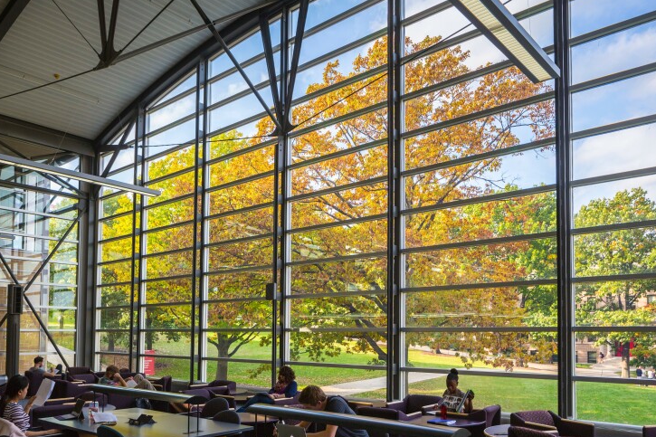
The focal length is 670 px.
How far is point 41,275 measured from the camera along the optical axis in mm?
18084

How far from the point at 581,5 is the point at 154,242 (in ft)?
38.0

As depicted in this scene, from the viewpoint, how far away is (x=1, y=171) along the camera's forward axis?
17.4 meters

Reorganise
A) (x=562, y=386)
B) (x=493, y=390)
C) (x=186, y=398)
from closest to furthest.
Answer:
(x=186, y=398) < (x=562, y=386) < (x=493, y=390)

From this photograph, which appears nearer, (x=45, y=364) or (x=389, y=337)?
(x=389, y=337)

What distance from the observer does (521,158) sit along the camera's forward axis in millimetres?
9505

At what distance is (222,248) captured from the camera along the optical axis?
1456 cm

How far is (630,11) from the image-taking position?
334 inches

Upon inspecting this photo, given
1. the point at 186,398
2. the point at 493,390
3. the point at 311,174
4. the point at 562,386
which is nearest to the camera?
the point at 186,398

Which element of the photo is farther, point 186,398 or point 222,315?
point 222,315

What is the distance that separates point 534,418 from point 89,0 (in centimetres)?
1130

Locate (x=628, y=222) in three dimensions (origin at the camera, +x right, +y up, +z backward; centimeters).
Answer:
(379, -5, -836)

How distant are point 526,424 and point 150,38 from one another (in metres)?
11.5

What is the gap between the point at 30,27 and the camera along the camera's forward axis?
13.9 metres

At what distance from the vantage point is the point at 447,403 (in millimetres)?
8439

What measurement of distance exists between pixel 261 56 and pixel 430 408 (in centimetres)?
830

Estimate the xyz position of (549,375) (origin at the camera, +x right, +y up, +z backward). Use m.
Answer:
(2.87, -2.04, -8.59)

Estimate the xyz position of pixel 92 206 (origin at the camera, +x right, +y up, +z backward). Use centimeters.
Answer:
(-673, 34, -1917)

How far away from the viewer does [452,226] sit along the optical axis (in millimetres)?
10335

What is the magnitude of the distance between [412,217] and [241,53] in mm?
6106

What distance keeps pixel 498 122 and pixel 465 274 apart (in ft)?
7.63

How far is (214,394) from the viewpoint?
1103 cm
